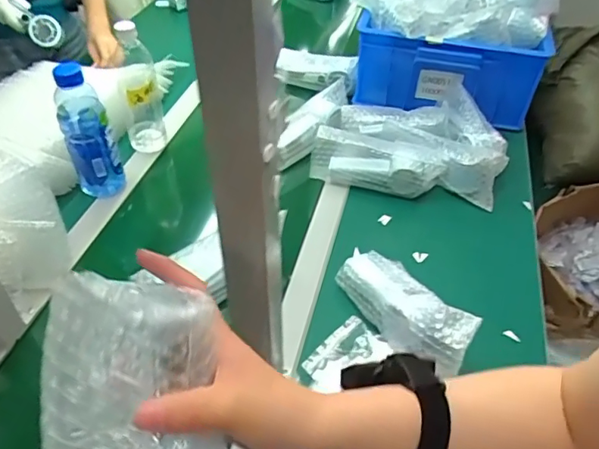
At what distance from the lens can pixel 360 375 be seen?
38.0 centimetres

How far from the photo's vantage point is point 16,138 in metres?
0.78

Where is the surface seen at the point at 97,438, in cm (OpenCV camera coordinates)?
(-9.9, 10.4, 25.5)

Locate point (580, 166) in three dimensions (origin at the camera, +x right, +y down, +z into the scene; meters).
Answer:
(1.035, -0.215, 1.905)

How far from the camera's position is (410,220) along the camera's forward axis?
84.6 cm

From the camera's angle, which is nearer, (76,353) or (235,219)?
(76,353)

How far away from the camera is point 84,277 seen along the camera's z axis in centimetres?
28.0

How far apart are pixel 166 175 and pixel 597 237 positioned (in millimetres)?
1175

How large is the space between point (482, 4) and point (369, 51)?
0.718 feet

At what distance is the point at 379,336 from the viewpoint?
0.65m

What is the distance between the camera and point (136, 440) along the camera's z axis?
0.26 metres

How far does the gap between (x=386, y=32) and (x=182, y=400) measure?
2.636 feet

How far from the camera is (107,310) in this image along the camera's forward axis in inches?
10.18

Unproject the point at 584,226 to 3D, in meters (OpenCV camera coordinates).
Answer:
(0.795, 0.004, 1.444)

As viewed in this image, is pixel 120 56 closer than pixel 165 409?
No

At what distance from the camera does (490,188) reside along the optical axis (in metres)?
0.82

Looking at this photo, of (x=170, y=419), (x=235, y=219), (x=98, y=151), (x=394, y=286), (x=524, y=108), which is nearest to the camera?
(x=170, y=419)

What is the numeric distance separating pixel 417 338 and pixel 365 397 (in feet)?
0.90

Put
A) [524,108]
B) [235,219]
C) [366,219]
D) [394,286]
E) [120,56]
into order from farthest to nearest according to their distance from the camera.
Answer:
[120,56] → [524,108] → [366,219] → [394,286] → [235,219]

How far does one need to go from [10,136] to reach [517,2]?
2.717ft

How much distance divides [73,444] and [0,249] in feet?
1.46

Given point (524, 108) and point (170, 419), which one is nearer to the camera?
point (170, 419)

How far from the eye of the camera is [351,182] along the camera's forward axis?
85.3 centimetres
